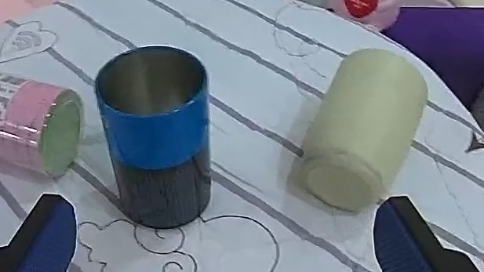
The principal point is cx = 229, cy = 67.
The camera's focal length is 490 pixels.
Query: so where's the blue-and-black cup relative to the camera? x, y, z please, in centimetres, axes x right, y down, z forward.
Result: -4.4, 0.8, 30.2
